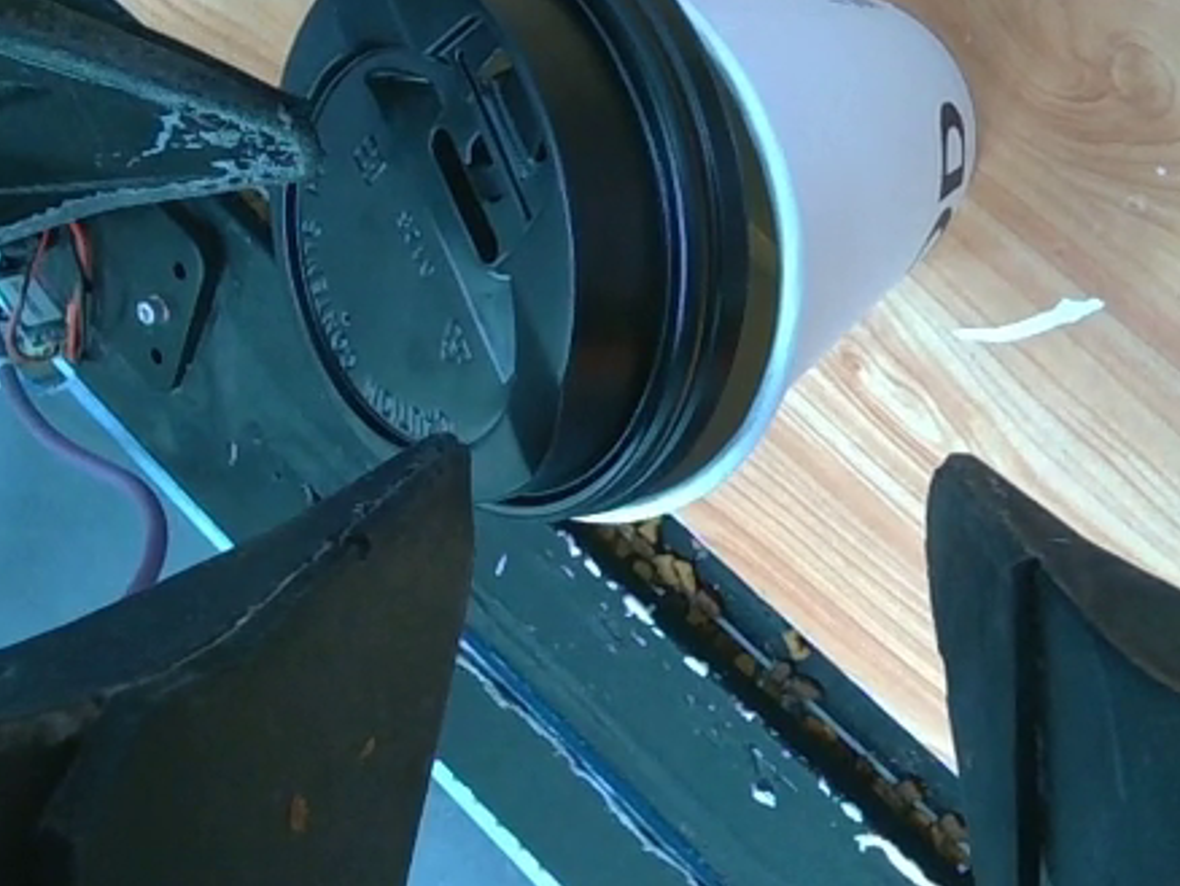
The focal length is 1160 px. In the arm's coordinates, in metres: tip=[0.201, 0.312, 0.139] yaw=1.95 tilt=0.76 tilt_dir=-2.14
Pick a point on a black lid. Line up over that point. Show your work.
Black lid: at (537, 278)
Where the gripper would land: (730, 442)
Error right in the picture: about -0.020 m
Error up in the picture: about 0.024 m
Picture right, in the arm's axes = (cos(yaw), sin(yaw)) = (cos(1.95), sin(1.95)) = (-0.370, 0.929)
Picture up, in the arm's axes = (-sin(yaw), cos(yaw)) = (-0.929, -0.370)
Move = error right * picture right + error up * picture up = -0.020 * (-0.370, 0.929) + 0.024 * (-0.929, -0.370) = (-0.015, -0.027) m
New position = tip + move = (0.201, 0.312) + (-0.015, -0.027) = (0.186, 0.285) m
Length of the move = sqrt((-0.015)^2 + (-0.027)^2) = 0.031 m
Already lined up (within 0.02 m)? 0.031 >= 0.02, so no
